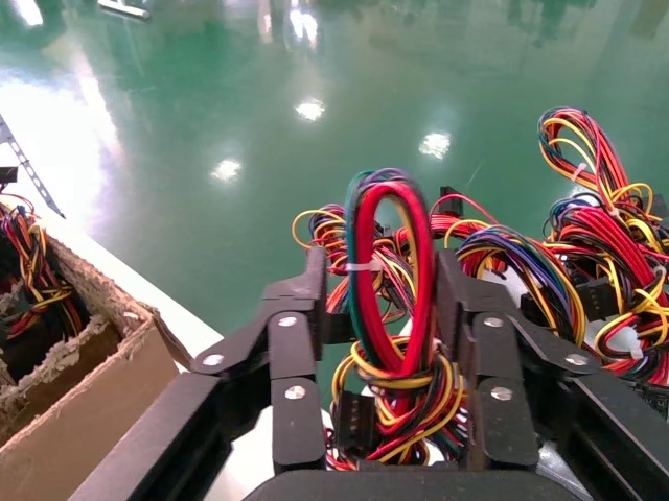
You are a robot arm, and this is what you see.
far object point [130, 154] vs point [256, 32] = point [256, 32]
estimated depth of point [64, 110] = 2.50 m
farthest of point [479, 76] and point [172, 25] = point [172, 25]
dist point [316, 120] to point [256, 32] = 1.29 m
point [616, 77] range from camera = 2.76 m
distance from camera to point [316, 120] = 2.44 m
